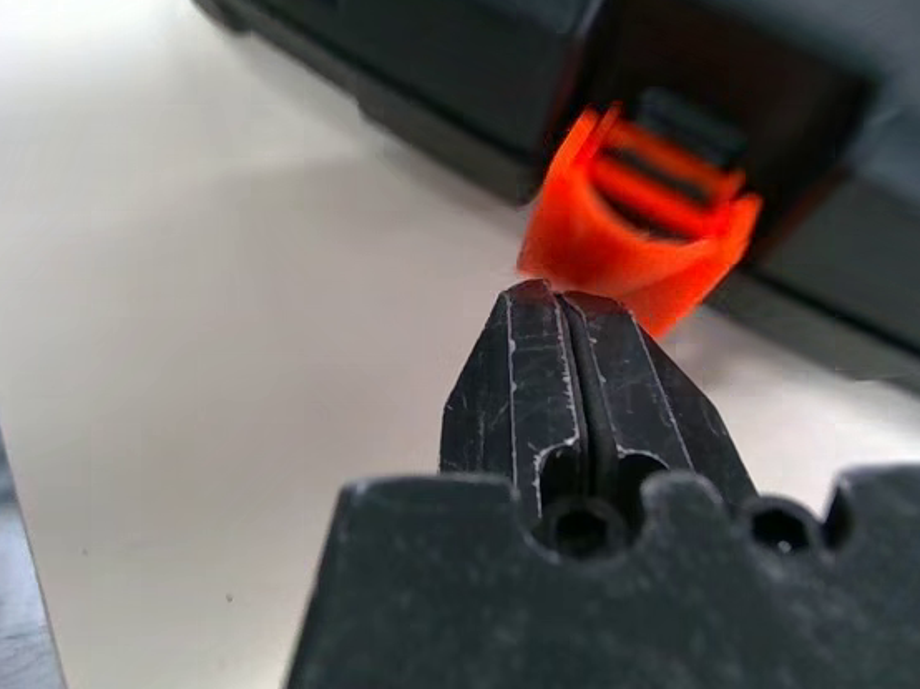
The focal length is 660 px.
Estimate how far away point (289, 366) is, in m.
0.121
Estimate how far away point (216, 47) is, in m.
0.145
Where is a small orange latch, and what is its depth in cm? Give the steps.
Location: (641, 234)
Endpoints: (543, 178), (729, 271)
Size in pixels = √((729 − 543)² + (271 − 178)²) = 208 px
Actual size ≈ 3.0 cm
Depth = focal length × actual size ÷ size in pixels = 660 × 3.0 ÷ 208 = 9.5 cm
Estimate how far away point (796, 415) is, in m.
0.123
